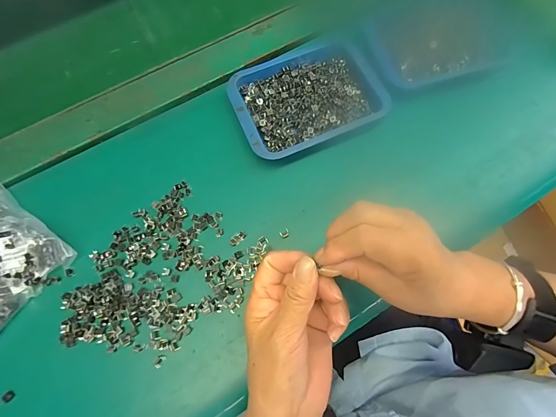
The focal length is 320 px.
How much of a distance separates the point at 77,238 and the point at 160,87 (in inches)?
7.28

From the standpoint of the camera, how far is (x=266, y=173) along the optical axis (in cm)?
33.3

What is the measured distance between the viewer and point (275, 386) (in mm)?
217

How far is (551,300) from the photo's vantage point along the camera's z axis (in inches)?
9.40

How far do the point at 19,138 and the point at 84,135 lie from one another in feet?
0.21

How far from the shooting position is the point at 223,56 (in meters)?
0.38

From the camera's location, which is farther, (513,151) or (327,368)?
(513,151)

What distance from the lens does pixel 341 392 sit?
1.258 ft

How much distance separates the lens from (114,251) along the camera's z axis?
1.039ft

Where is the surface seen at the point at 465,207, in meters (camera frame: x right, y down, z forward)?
(0.186, -0.001, 0.301)

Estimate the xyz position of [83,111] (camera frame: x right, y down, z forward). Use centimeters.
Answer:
(-21.9, -11.2, 36.8)

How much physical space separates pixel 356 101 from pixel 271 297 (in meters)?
0.23

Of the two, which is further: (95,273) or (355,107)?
(355,107)

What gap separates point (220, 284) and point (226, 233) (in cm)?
4.8

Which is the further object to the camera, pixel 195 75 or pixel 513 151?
pixel 195 75

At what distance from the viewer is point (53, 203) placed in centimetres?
34.5

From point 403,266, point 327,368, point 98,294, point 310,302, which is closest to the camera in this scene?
point 403,266

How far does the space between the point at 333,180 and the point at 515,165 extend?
0.636 feet

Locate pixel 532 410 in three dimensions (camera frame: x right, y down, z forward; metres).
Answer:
(0.175, 0.138, 0.214)

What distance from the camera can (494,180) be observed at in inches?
12.20

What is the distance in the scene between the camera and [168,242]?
0.32 m

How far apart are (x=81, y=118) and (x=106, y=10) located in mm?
177

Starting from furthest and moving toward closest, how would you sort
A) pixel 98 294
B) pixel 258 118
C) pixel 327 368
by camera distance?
pixel 258 118 > pixel 98 294 > pixel 327 368
